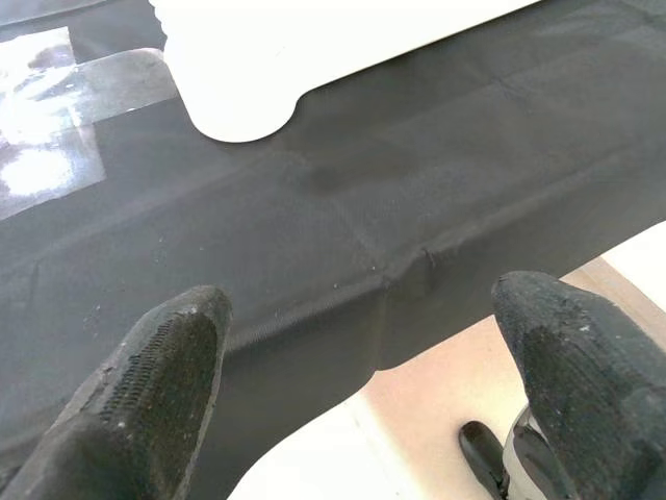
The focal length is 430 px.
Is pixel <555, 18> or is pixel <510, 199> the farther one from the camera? pixel <555, 18>
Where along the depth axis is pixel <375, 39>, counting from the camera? 27 cm
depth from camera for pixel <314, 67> 26 cm
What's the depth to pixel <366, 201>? 23 cm
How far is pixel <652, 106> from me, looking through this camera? 26 cm
